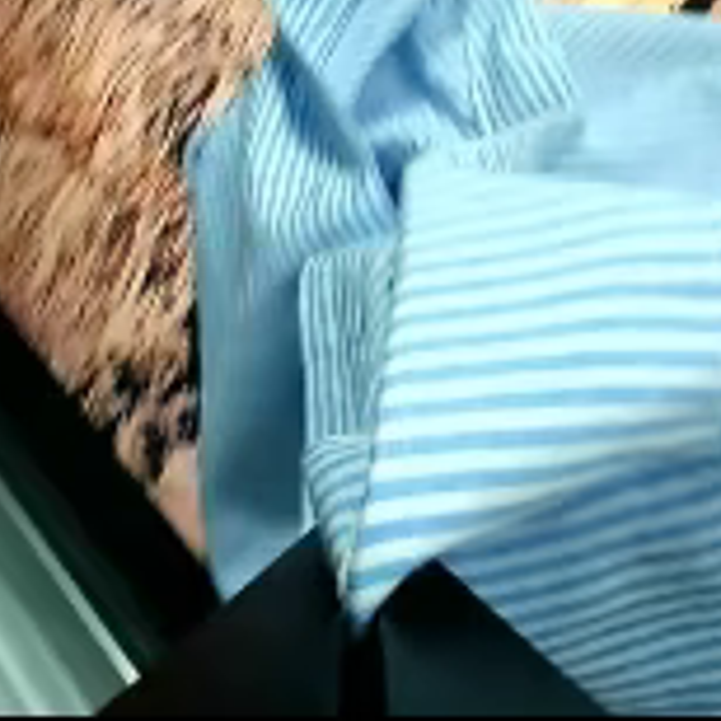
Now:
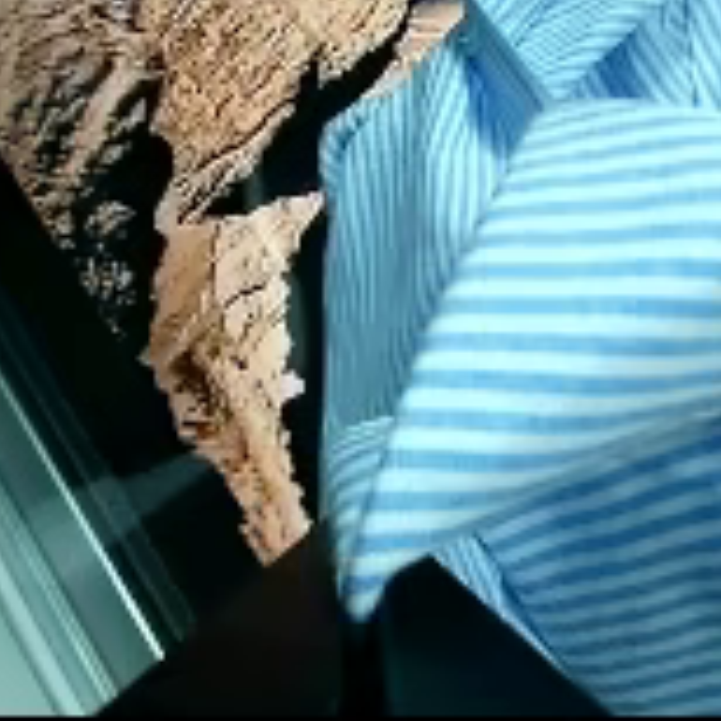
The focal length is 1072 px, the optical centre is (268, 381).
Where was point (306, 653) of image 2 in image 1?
on the gripper
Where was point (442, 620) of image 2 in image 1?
on the gripper
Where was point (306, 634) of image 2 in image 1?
on the gripper
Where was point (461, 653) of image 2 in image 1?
on the gripper
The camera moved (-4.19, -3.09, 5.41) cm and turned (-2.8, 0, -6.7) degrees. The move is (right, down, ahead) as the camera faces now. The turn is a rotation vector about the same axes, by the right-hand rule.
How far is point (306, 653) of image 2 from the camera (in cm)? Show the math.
Same point in image 1: it moves with the camera, so can't triangulate
Depth ≈ 11.6 cm
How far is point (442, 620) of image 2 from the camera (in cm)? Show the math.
Same point in image 1: it moves with the camera, so can't triangulate
Depth ≈ 12.4 cm
